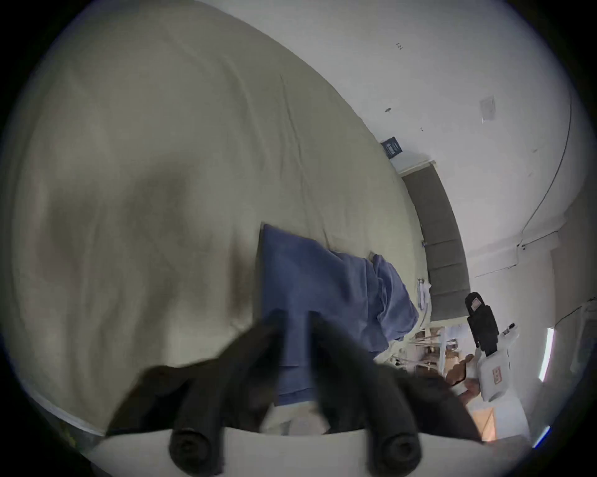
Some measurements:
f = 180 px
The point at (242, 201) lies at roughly 15.4 cm from the camera.
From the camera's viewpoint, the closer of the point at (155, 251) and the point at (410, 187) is the point at (155, 251).
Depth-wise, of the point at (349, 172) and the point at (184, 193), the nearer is the point at (184, 193).
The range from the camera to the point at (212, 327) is 11.0 cm.
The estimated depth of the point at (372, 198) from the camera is 44.0 cm.
